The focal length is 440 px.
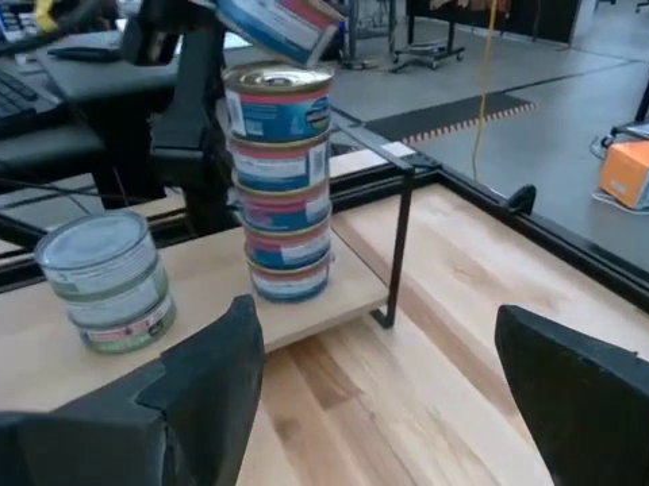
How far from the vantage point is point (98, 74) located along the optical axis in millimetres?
780

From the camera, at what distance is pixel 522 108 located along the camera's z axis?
12.298 feet

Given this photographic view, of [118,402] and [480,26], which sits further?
[480,26]

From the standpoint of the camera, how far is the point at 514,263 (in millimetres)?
540

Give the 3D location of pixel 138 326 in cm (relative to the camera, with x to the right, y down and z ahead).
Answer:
(-15.8, 7.1, 38.0)

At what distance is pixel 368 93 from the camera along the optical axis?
426.3cm

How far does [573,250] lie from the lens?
532mm

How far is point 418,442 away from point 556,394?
0.306 m

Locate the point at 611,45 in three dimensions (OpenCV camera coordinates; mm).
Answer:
(3533, -2436, 5188)

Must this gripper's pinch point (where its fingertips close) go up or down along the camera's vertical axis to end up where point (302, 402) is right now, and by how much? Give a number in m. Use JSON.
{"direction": "down", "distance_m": 0.123}

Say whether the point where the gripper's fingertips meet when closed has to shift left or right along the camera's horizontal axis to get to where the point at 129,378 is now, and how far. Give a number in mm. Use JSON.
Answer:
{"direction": "left", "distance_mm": 46}

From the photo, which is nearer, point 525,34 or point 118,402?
point 118,402

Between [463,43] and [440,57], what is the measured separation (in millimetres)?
1085

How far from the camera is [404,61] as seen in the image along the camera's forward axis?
511.8cm

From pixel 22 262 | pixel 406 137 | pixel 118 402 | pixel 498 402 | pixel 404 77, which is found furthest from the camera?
pixel 404 77

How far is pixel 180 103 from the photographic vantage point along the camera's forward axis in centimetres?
53.0

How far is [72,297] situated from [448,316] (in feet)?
1.162

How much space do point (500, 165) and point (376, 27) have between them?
141.71 inches

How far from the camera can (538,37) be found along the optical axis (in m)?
5.804

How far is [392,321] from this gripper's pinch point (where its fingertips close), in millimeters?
357

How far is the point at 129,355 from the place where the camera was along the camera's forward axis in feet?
1.264

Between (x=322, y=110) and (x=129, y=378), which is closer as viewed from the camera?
(x=129, y=378)

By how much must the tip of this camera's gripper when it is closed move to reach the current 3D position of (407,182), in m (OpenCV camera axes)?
(0.055, -0.071, 0.260)

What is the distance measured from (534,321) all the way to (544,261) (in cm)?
50.9

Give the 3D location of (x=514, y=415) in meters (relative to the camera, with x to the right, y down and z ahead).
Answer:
(0.164, 0.148, 0.365)

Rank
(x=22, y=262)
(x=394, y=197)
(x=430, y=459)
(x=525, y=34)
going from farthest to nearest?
(x=525, y=34)
(x=394, y=197)
(x=22, y=262)
(x=430, y=459)

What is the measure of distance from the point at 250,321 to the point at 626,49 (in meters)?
6.584
